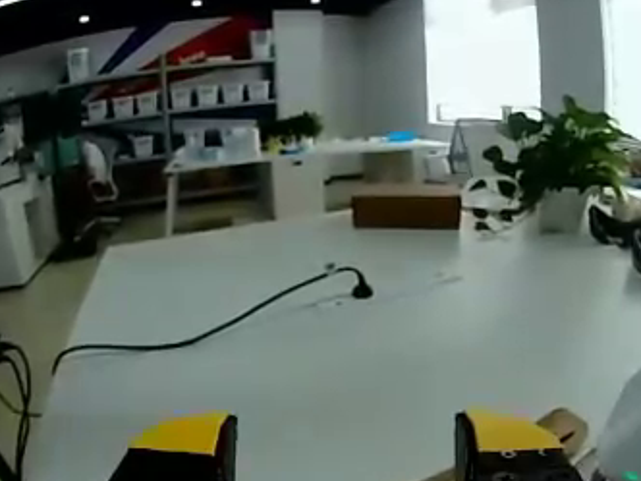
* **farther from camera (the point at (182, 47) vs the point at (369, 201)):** The point at (182, 47).
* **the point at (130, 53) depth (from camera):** 5.64 m.
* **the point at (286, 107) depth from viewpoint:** 6.48 m.
